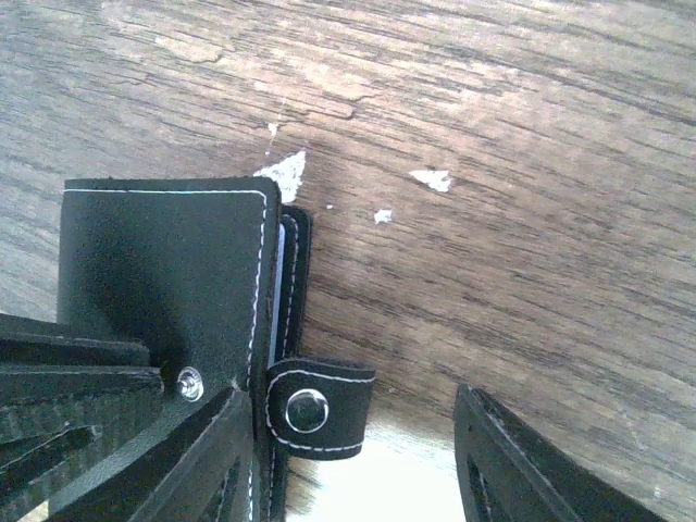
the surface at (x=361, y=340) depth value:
11.7 centimetres
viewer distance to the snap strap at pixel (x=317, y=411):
9.5 centimetres
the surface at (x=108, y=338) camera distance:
10.4 centimetres
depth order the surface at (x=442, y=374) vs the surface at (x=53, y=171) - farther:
the surface at (x=53, y=171)
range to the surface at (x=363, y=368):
10.3 centimetres
